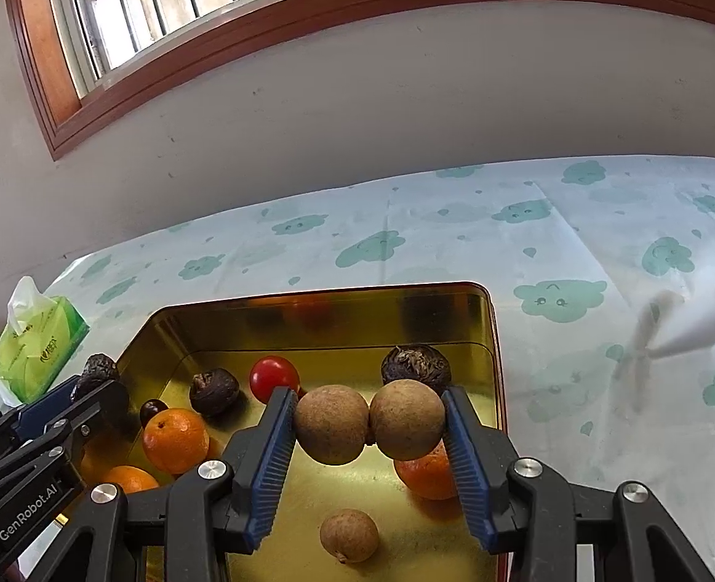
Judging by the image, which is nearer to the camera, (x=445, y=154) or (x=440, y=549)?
(x=440, y=549)

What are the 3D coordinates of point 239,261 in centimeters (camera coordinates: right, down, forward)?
(-12.8, -3.2, 39.6)

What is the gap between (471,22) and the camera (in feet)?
1.357

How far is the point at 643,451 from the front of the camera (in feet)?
0.438

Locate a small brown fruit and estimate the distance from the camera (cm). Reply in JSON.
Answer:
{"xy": [349, 536], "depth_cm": 13.0}

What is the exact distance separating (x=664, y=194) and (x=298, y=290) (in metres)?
0.400

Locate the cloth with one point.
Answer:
(697, 328)

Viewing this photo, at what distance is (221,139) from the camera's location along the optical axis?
584 mm

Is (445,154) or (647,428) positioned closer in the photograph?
(647,428)

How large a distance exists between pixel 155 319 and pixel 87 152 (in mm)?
659

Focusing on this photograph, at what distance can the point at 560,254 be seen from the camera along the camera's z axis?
0.271m

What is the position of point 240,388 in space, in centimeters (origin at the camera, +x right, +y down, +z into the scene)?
(-8.0, 6.6, 24.4)

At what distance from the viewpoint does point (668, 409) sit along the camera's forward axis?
0.145m

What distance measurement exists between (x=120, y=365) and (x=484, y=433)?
23.5 cm

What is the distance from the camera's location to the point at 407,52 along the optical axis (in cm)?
46.0

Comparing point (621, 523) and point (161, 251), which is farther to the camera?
point (161, 251)

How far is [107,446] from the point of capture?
19.6 centimetres

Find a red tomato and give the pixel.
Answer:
(274, 377)

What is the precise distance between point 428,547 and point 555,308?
0.171m

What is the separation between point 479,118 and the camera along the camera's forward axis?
497mm
